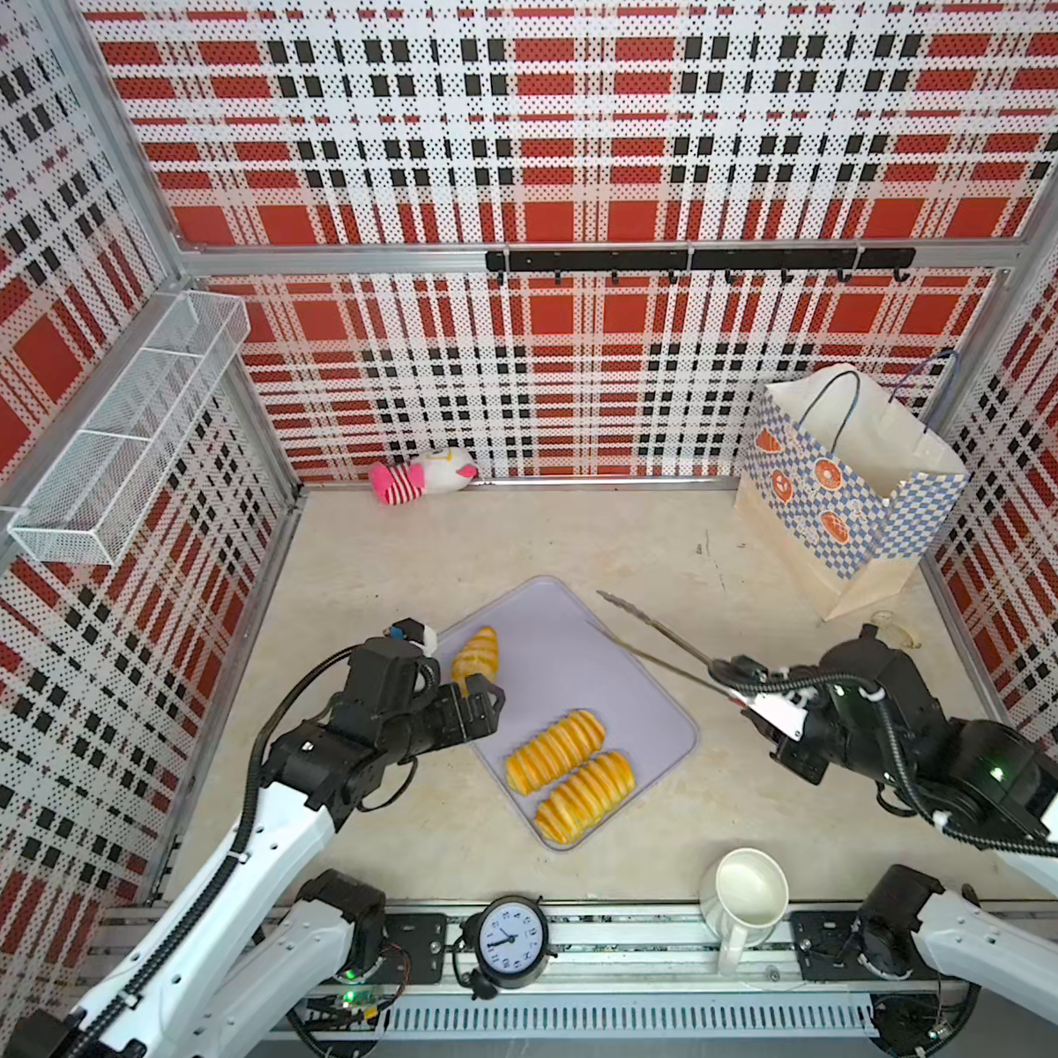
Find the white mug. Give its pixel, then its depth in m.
(744, 893), 0.786 m
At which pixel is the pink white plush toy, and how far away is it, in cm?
(393, 483), 115.1 cm
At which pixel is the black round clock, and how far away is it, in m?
(504, 944), 0.728 m
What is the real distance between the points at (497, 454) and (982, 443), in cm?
83.3
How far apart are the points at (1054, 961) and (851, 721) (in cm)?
27.3
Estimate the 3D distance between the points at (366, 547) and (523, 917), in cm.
67.4
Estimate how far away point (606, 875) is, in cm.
80.6
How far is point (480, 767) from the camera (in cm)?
88.3
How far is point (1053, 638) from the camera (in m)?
0.892
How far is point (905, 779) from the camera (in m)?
0.483
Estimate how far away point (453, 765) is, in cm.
89.1
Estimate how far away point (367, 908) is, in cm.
65.2
